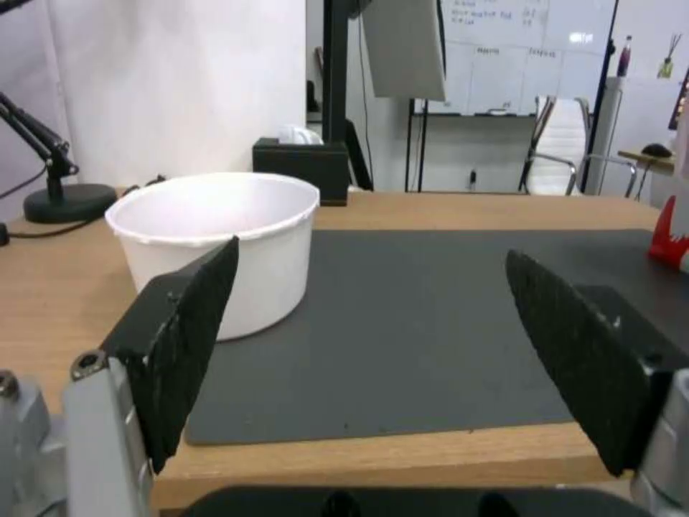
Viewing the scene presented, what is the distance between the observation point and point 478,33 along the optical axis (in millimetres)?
2716

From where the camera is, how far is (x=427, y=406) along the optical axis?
292 millimetres

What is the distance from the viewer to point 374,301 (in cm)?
43.0

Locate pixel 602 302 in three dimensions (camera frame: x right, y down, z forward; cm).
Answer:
(6.5, 0.8, 8.7)

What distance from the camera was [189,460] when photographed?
244 mm

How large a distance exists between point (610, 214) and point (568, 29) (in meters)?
2.642

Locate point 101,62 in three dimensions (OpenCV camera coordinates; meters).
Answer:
(-0.535, -0.325, 0.761)

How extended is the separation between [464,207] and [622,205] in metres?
0.430

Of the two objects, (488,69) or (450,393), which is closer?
(450,393)

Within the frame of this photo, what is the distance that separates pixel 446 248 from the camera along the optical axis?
0.580 metres

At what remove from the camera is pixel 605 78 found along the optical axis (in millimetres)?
2915

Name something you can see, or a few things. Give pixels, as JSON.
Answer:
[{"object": "bowl", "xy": [216, 245]}]

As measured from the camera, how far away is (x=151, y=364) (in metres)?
0.074

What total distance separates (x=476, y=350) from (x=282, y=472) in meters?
0.218

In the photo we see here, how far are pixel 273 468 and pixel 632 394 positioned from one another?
220mm

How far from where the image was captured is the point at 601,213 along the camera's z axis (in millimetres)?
797

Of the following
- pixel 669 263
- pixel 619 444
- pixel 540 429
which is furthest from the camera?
pixel 669 263

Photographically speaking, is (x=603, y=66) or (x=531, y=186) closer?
(x=531, y=186)
